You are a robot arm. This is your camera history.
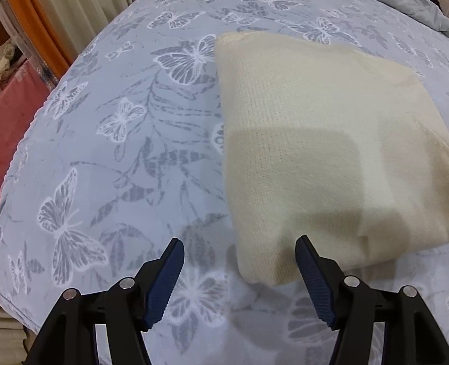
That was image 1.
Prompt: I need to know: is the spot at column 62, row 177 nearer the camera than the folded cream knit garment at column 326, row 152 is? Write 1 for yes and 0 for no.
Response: 0

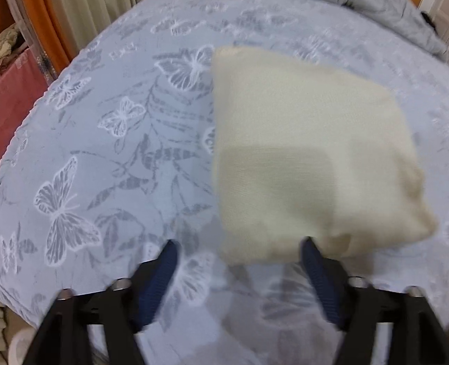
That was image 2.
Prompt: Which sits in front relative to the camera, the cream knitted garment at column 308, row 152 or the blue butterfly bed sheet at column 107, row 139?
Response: the cream knitted garment

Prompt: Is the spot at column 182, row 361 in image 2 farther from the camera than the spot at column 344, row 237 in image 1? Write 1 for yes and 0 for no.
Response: 1

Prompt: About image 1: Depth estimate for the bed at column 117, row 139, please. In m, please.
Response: about 0.233 meters

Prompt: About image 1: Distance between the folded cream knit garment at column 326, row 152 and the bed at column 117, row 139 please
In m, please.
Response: about 0.225 meters

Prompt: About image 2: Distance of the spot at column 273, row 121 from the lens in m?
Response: about 0.179 meters

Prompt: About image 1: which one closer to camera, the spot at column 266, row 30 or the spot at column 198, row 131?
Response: the spot at column 198, row 131

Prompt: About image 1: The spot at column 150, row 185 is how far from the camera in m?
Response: about 0.205 meters

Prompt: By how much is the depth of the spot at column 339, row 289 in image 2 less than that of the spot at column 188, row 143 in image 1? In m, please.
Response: 0.152 meters

